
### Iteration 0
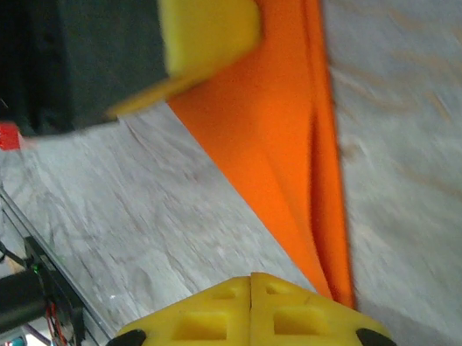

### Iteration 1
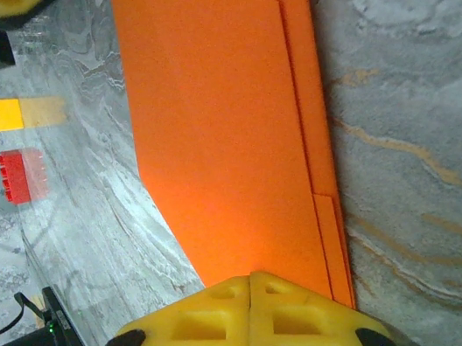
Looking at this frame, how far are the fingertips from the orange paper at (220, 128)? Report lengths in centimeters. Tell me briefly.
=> approx 4.6 centimeters
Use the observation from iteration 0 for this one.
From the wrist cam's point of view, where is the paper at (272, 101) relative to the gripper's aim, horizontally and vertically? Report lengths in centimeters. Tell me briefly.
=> Adjust 0.8 centimeters right and 3.9 centimeters up.
